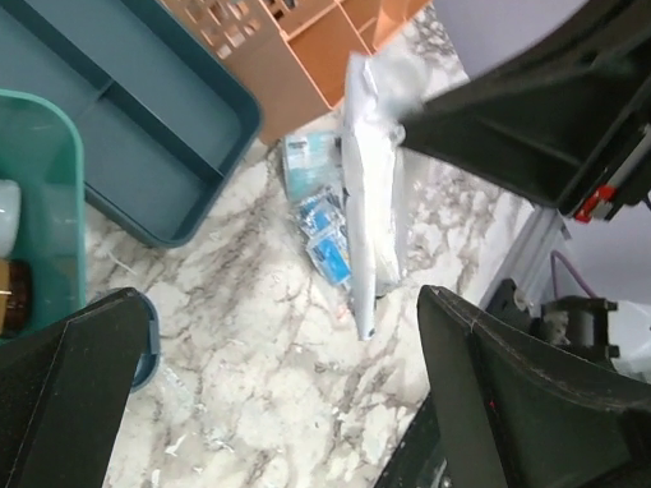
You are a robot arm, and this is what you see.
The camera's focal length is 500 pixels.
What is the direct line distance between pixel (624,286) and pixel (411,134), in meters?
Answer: Estimated: 0.750 meters.
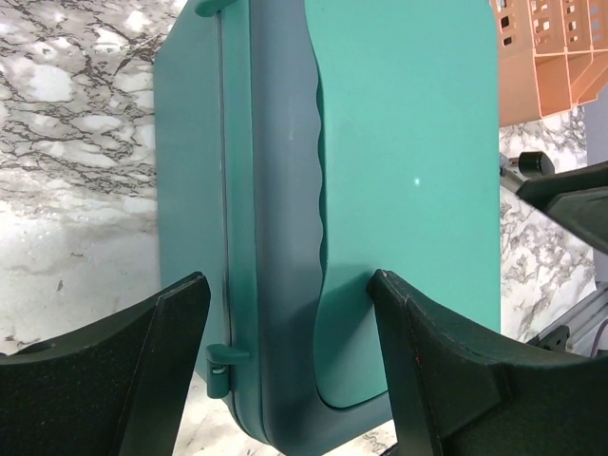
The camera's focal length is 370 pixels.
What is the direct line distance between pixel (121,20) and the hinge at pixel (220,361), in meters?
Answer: Estimated: 0.223 meters.
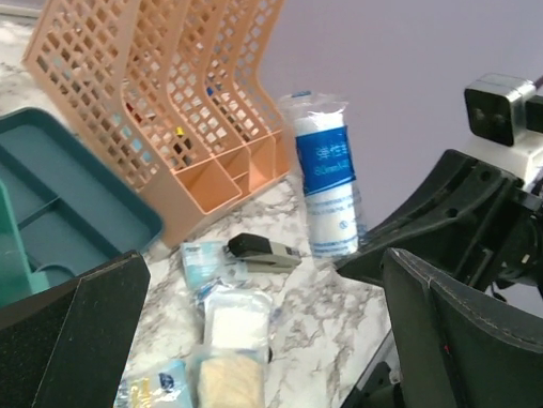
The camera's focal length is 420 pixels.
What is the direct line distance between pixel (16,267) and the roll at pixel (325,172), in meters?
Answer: Estimated: 0.236 meters.
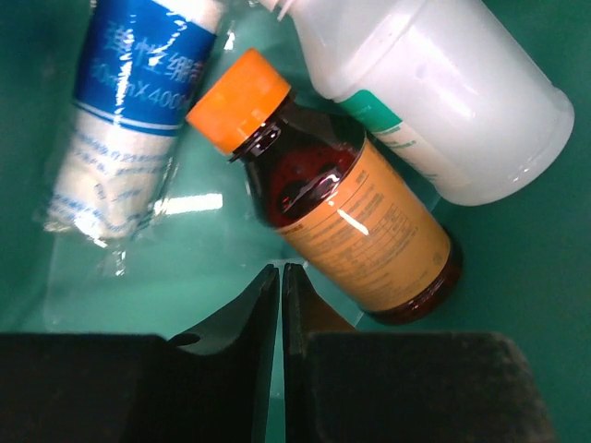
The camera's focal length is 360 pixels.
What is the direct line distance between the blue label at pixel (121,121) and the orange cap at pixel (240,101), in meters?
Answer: Estimated: 0.035 meters.
